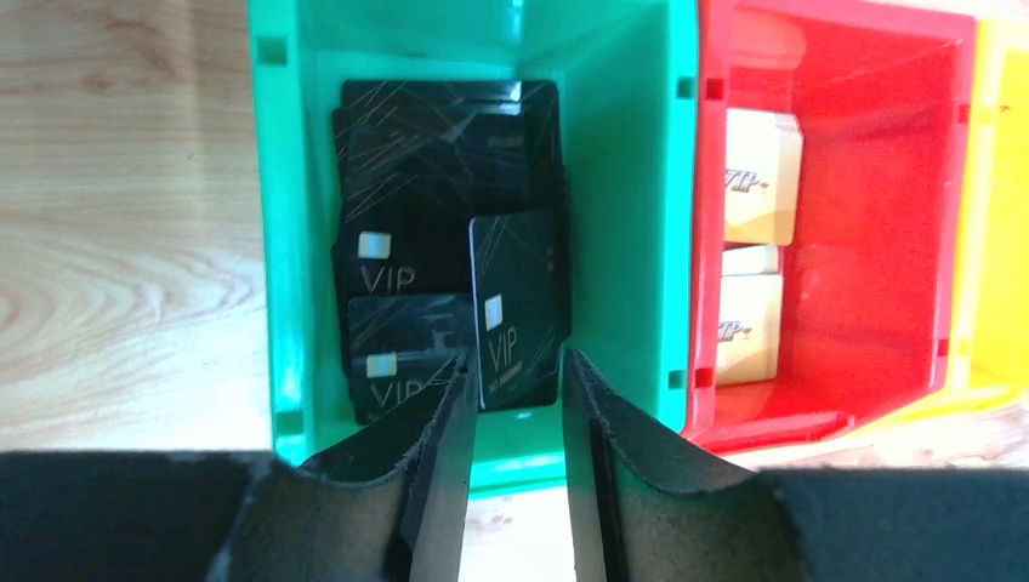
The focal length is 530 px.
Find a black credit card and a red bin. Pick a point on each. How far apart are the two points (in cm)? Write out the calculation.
Black credit card: pixel (519, 336), depth ≈ 20.8 cm
Red bin: pixel (859, 66), depth ≈ 20.9 cm
Offset across the image ≈ 17.5 cm
Depth offset = 20.9 − 20.8 = 0.1 cm
Straight-line distance = √(offset across the image² + depth offset²) = √(17.5² + 0.1²) = 17.5 cm
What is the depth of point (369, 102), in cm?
18.8
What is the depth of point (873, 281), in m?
0.224
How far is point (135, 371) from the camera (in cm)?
18.4
